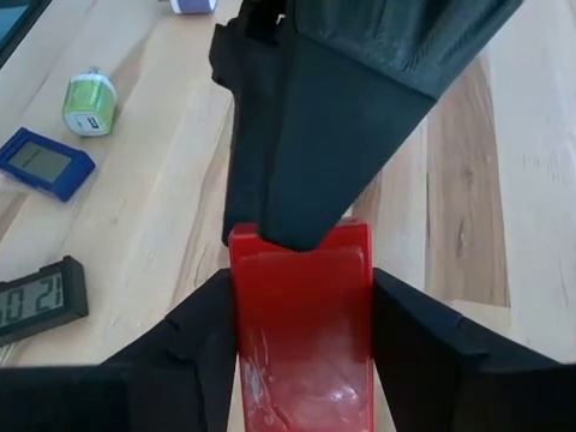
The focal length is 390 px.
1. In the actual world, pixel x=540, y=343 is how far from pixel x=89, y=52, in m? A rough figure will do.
approx. 0.39 meters
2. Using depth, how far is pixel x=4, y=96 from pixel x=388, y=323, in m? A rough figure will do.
approx. 0.37 meters
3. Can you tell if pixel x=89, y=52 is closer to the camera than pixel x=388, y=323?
no
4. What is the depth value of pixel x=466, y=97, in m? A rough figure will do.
approx. 0.28 meters
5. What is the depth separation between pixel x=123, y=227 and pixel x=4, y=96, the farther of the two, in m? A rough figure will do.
approx. 0.07 meters
